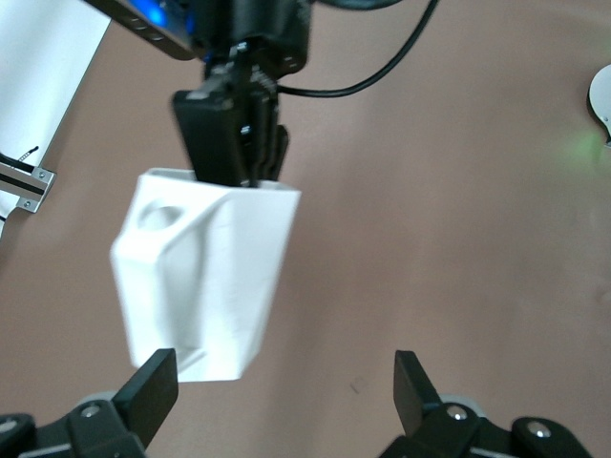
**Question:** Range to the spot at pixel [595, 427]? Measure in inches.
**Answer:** 24 inches

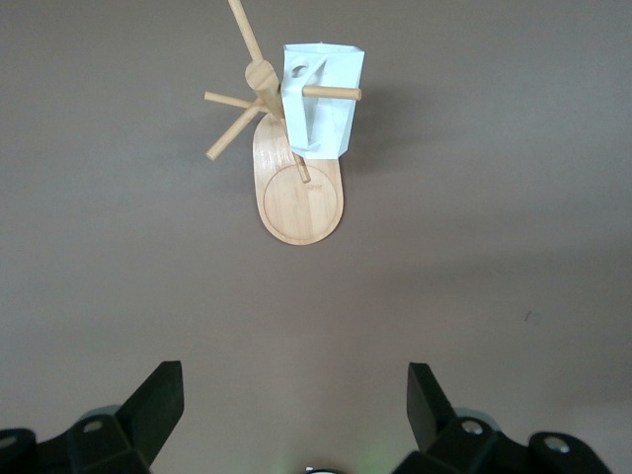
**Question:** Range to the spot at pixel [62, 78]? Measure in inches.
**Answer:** 24 inches

